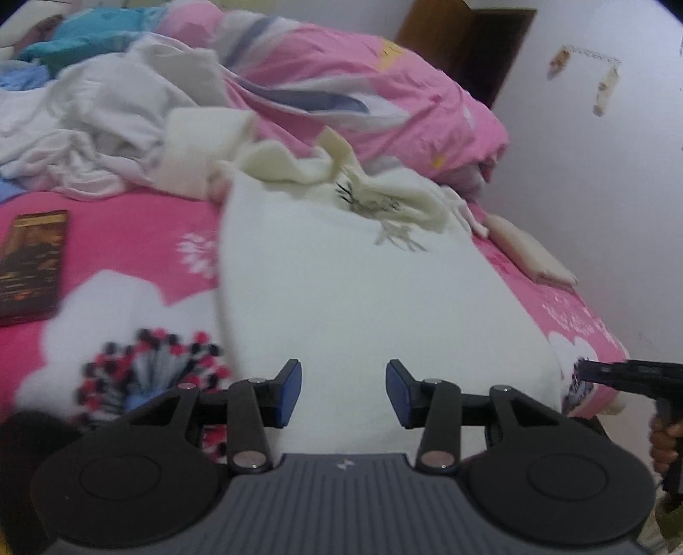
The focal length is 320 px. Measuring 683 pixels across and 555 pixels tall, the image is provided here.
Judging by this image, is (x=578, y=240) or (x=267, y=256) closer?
(x=267, y=256)

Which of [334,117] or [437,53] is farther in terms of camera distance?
[437,53]

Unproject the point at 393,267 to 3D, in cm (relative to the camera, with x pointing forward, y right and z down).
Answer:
(38.6, 6.1, -3.4)

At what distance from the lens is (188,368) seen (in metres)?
0.191

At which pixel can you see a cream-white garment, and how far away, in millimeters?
(342, 290), 310 millimeters

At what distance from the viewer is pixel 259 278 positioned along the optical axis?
0.890ft

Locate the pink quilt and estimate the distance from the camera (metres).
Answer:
(383, 86), 0.543 metres

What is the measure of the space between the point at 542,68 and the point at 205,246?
222.3 centimetres

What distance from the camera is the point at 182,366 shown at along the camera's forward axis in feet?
0.626

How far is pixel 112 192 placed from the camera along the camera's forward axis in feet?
0.964

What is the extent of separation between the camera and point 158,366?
18.2 centimetres

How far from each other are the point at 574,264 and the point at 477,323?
1.332m

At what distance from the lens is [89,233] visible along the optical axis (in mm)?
234

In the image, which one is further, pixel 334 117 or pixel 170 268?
pixel 334 117

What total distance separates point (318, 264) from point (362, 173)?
0.224 m

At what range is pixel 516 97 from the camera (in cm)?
154.2

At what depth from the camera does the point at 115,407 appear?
15.5cm

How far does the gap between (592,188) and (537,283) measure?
1086 millimetres

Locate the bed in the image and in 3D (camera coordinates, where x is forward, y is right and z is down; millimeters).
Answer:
[128,239], at (252, -205, -52)

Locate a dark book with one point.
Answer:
(32, 261)

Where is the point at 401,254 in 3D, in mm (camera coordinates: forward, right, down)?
(422, 77, -54)
